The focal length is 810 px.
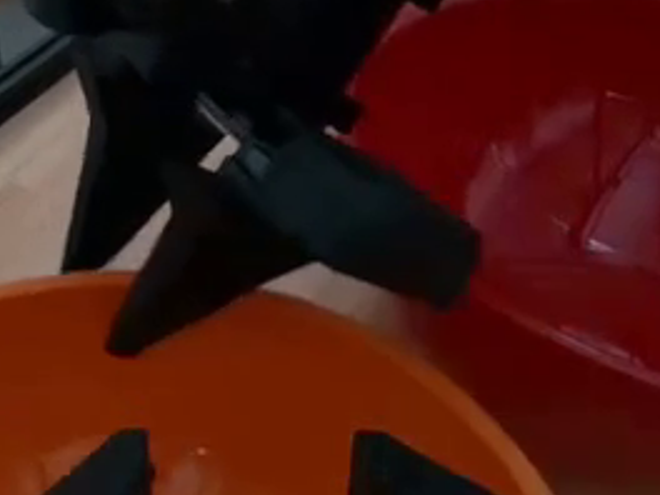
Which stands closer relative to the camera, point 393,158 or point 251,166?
point 251,166

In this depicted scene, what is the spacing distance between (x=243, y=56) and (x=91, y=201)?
83mm

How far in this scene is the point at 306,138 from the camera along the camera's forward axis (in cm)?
18.6

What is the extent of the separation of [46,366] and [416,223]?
0.14 meters

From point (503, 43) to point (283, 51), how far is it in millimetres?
196

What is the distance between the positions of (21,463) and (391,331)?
0.18 metres

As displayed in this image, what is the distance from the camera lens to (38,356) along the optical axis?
0.835 ft

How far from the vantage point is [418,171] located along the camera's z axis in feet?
1.18

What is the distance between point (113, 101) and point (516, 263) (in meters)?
0.20

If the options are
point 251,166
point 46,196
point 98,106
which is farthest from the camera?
point 46,196

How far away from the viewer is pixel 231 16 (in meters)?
0.20

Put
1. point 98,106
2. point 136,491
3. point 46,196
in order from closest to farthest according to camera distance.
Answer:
point 136,491
point 98,106
point 46,196

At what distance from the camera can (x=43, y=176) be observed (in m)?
0.44

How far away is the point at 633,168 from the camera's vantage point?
0.39 meters

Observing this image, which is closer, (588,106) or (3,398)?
(3,398)

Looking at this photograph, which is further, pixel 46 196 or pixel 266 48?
pixel 46 196

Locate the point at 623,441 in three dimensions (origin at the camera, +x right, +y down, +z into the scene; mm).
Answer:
(89, 60, 261)

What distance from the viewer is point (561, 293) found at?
36.6 cm

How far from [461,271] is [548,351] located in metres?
0.06

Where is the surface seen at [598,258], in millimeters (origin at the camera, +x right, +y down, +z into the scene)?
(115, 6, 377)

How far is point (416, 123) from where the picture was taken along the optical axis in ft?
1.18

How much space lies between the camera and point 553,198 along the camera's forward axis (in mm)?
381

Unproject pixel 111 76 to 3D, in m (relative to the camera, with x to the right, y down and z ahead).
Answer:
(-0.067, -0.052, 0.246)
